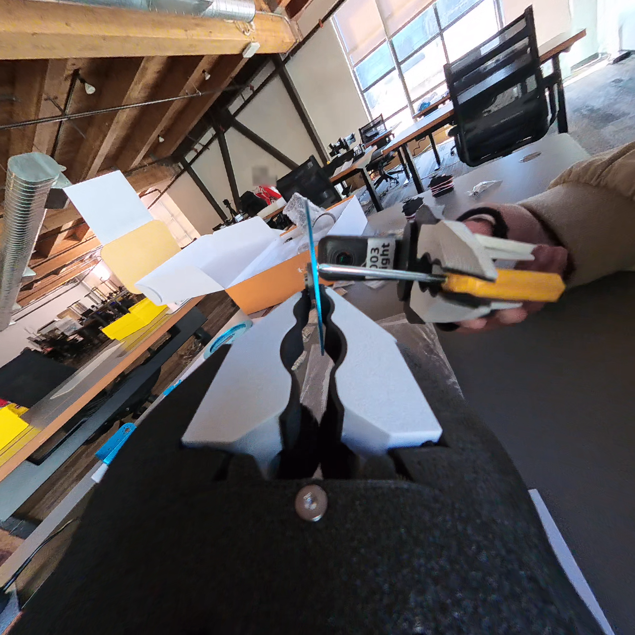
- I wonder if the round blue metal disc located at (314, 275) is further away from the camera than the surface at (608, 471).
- No.
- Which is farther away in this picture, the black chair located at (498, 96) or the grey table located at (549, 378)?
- The black chair.
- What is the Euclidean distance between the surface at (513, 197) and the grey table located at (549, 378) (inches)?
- About 14.6 in, straight-line.
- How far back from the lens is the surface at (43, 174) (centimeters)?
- Around 329.7 cm.
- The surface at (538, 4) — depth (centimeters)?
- It's about 362.0 cm away.
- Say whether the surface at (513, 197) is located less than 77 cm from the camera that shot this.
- Yes.
